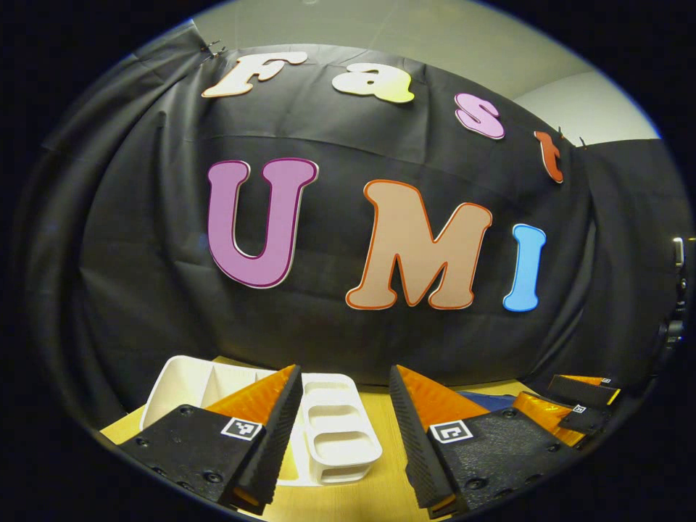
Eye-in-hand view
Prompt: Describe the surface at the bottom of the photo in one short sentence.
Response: It is a light yellowish wooden tabletop.

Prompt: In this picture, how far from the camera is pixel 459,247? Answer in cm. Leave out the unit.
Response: 50.0

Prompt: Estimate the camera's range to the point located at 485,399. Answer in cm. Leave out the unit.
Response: 46.5

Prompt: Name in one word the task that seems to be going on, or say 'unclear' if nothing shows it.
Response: Unclear

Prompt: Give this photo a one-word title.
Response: Robotics

